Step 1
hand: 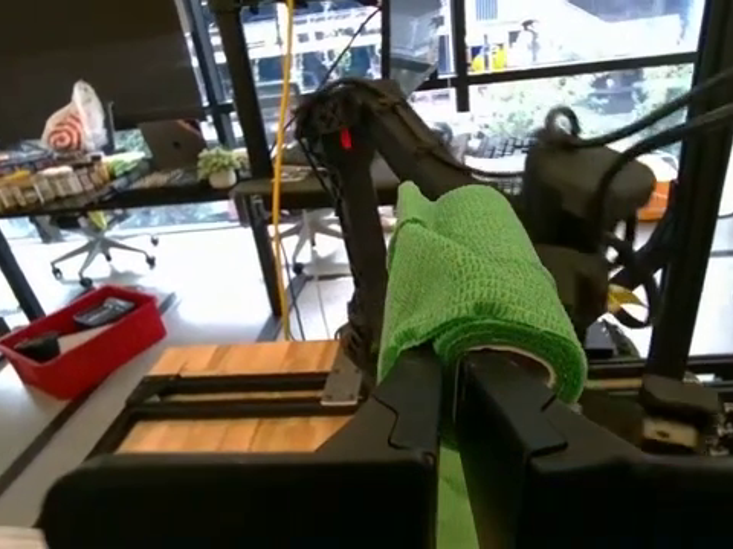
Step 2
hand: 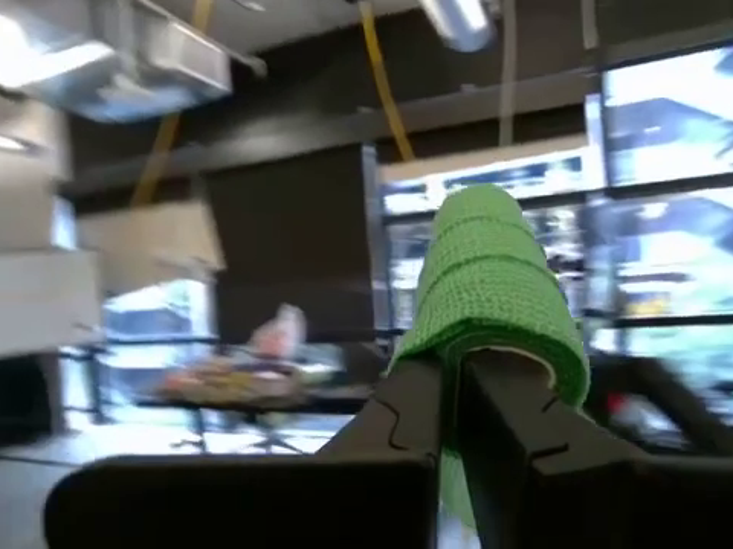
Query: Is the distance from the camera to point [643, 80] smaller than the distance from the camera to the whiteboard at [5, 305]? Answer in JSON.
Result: {"result": true}
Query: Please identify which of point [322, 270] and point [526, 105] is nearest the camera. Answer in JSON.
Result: {"result": "point [526, 105]"}
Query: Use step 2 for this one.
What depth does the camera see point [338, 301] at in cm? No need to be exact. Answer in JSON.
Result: {"result_cm": 383}
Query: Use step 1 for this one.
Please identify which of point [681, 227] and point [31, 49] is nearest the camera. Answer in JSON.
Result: {"result": "point [681, 227]"}
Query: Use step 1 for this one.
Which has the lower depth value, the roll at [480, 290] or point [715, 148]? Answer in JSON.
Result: {"result": "roll at [480, 290]"}
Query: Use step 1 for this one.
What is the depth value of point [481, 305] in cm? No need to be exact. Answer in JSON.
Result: {"result_cm": 10}
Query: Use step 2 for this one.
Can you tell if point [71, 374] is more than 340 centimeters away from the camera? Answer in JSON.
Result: {"result": true}
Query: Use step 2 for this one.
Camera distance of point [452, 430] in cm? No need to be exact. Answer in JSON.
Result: {"result_cm": 9}
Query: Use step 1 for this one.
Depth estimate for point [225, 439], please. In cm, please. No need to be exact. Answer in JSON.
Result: {"result_cm": 68}
